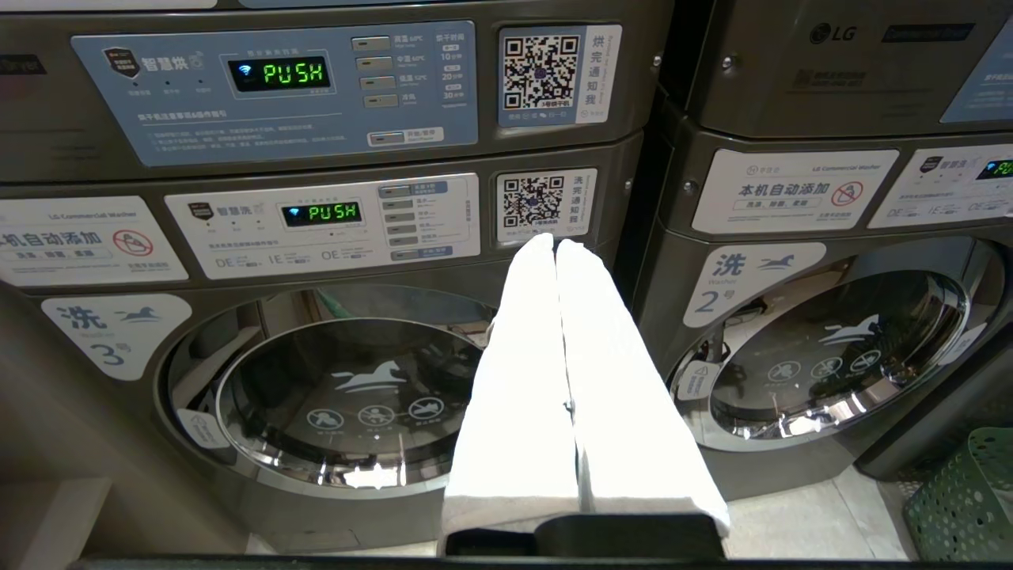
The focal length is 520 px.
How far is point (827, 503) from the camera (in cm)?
126.1
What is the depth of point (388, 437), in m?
0.840
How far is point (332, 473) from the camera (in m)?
0.888
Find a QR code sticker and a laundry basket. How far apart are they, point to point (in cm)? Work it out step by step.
QR code sticker: at (540, 56), depth ≈ 42.7 cm
Laundry basket: at (958, 511), depth ≈ 106.0 cm
Offset in the image plane ≈ 111.3 cm
Depth offset = 106.0 − 42.7 = 63.3 cm
Total distance = √(offset in the image plane² + depth offset²) = √(111.3² + 63.3²) = 128.0 cm
